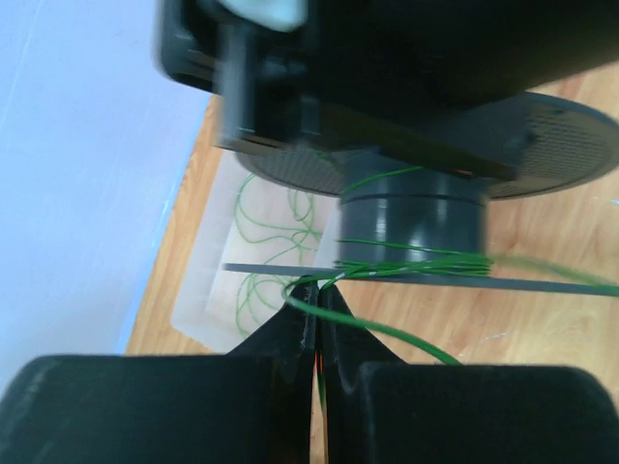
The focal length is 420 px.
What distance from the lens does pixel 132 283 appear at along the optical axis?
0.626 metres

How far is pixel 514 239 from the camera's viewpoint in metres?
0.397

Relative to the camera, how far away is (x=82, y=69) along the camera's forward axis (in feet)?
1.567

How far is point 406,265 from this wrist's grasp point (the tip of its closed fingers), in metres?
0.061

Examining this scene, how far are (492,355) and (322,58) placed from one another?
15.63 inches

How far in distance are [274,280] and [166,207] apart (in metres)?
0.222

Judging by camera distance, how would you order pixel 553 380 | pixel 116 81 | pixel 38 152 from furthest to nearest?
pixel 116 81
pixel 38 152
pixel 553 380

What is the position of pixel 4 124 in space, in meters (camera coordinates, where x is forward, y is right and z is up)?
(0.436, -0.314, 0.111)

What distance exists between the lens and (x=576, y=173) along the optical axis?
0.205 meters

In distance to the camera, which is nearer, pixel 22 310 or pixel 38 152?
pixel 38 152

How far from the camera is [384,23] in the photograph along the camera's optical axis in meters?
0.073

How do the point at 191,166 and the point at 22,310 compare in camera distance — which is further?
the point at 191,166

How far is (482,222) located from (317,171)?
0.094 meters

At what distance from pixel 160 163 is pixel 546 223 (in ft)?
1.616

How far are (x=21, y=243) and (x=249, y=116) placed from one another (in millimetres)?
531

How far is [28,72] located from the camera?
43.9cm

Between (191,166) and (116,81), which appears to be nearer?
(116,81)

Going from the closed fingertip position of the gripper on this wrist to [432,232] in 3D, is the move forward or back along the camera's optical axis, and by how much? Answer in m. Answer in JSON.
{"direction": "forward", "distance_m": 0.047}

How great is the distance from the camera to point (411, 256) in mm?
196

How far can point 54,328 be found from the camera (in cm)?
55.2

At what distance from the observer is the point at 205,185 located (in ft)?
1.977

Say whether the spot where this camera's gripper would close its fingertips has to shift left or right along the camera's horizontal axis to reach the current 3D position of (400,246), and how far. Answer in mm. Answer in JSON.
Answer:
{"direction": "right", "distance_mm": 40}

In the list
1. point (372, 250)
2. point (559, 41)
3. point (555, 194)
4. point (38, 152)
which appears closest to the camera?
point (559, 41)

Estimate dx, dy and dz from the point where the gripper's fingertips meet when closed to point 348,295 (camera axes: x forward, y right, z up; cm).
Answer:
(32.5, 4.1, -5.2)

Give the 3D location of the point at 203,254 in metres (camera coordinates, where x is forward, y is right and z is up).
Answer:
(0.541, -0.136, -0.029)

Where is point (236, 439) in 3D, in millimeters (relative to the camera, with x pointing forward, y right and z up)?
(31, -6, -16)

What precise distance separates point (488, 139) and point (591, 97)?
0.373m
